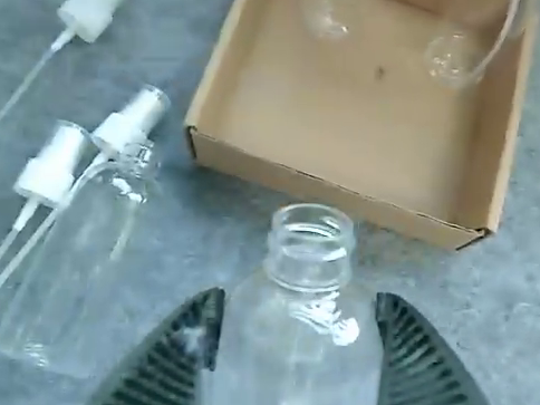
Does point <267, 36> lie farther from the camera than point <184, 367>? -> Yes.
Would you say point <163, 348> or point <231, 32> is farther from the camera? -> point <231, 32>
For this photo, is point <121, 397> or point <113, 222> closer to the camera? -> point <121, 397>
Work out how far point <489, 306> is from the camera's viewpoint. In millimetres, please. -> 255
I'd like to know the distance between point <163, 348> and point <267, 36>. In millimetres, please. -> 241
